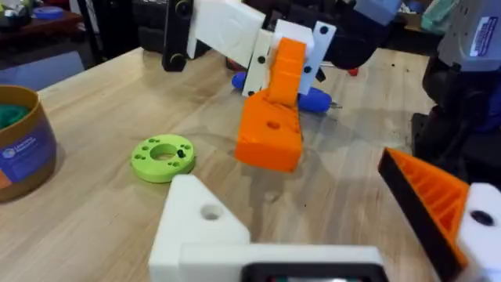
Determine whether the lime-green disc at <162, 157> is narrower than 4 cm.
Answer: nope
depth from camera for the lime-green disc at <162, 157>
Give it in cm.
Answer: Somewhere near 42.4 cm.
